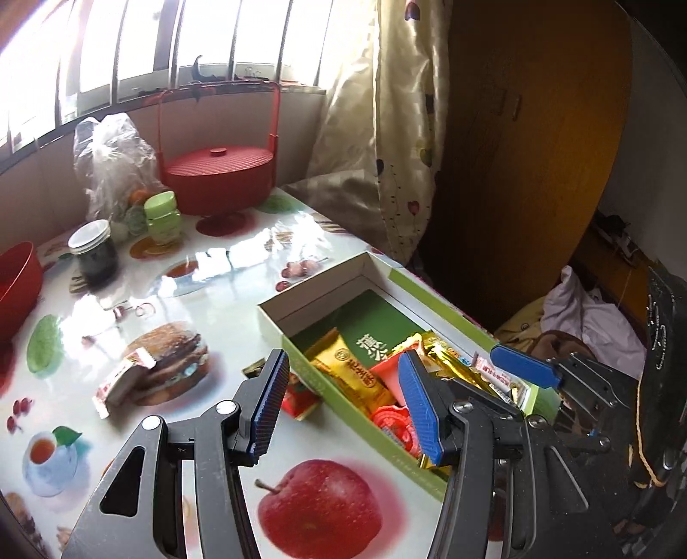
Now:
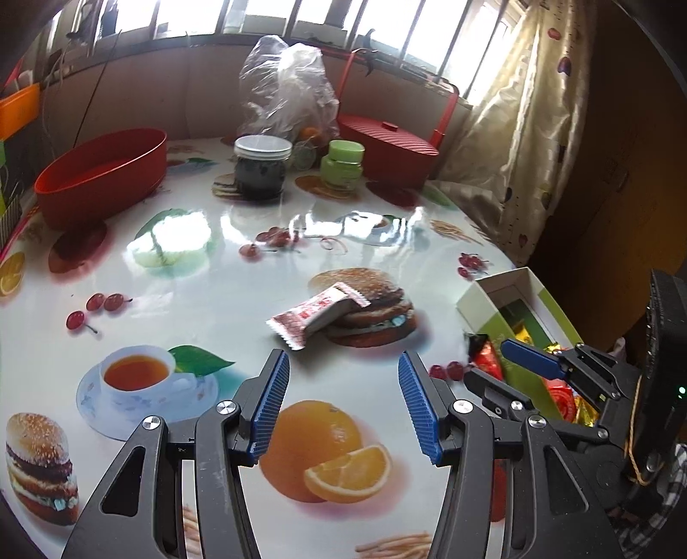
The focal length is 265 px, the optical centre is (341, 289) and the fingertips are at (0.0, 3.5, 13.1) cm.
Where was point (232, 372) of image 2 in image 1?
[82, 440]
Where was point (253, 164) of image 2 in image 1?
[84, 256]
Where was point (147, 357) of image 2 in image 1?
[44, 439]
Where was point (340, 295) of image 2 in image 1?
[129, 364]
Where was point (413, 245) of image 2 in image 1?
[228, 277]
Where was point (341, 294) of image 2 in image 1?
[130, 363]
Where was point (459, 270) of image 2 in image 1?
[278, 285]
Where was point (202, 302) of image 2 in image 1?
[64, 391]
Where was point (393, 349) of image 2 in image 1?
[183, 399]
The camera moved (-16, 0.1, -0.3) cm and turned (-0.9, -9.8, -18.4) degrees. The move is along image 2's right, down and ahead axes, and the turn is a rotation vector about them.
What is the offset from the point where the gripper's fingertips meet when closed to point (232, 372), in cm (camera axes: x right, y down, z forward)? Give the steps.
Match in image 1: (82, 440)
Lens distortion: too large to triangulate
Estimated depth ≈ 15.3 cm
Right of the camera ≈ -6.9 cm
Down from the camera ≈ 5.3 cm
Offset = (right, down, depth) - fingertips = (-6.9, 5.3, 15.3) - (0.0, 3.5, 13.1) = (-6.9, 1.8, 2.2) cm
Between the fingers? no
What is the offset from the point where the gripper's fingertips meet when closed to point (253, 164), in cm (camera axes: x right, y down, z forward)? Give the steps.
Match in image 1: (84, 256)
Lens distortion: too large to triangulate
Estimated depth ≈ 27.0 cm
Right of the camera ≈ -10.2 cm
Down from the camera ≈ -14.3 cm
Offset = (right, down, depth) - fingertips = (-10.2, -14.3, 27.0) - (0.0, 3.5, 13.1) = (-10.2, -17.8, 13.9) cm
Between the fingers? no
